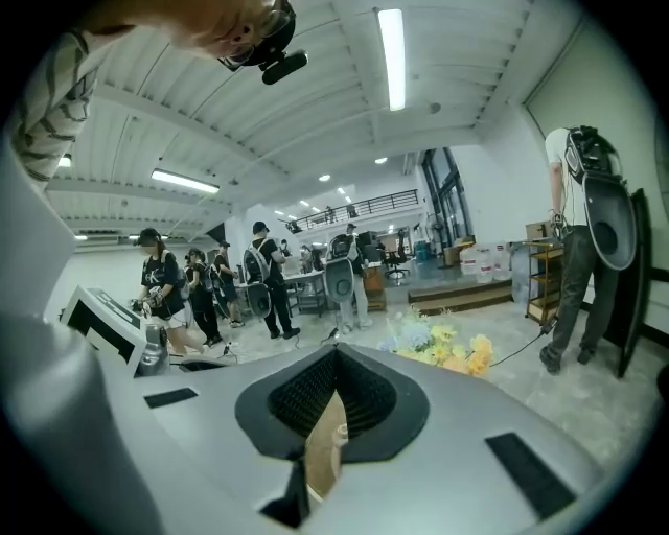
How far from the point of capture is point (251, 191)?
3.184m

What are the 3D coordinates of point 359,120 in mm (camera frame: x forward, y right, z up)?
(1805, 354, 2130)

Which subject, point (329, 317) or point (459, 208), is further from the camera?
point (459, 208)

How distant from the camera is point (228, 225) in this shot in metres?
3.756

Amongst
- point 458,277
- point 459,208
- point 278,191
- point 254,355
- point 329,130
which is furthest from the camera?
point 459,208

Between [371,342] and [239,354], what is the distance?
159.1cm

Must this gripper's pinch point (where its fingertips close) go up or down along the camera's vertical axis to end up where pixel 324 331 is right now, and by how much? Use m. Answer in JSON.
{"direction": "down", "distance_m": 0.839}

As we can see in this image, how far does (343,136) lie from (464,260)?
118.44 inches

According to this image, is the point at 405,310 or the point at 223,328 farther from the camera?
the point at 223,328

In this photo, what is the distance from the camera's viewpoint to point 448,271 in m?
3.046

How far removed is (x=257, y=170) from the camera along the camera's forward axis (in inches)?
98.95

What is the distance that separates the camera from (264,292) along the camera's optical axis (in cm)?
183.7

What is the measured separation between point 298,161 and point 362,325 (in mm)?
2978

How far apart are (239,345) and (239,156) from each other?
2.726 meters

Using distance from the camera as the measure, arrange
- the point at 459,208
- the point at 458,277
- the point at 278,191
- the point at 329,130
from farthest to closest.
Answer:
the point at 459,208 → the point at 278,191 → the point at 458,277 → the point at 329,130

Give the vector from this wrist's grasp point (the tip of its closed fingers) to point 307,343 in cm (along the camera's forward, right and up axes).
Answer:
(168.9, -32.2, -88.7)

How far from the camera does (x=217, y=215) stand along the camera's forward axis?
11.868 feet

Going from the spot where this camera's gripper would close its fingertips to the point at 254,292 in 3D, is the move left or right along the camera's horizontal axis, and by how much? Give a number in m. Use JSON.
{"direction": "left", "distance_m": 1.014}

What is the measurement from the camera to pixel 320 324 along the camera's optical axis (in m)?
2.329

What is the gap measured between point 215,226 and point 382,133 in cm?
467.7

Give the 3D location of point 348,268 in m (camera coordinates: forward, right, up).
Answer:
(1.554, 0.137, -0.018)

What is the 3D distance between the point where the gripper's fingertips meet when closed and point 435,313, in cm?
224.2

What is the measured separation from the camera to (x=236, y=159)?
80.77 inches

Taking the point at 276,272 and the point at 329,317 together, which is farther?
the point at 329,317

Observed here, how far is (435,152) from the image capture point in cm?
431.3

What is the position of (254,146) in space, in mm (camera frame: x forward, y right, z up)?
(1920, -1229, 1833)

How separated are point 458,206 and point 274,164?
16.599 ft
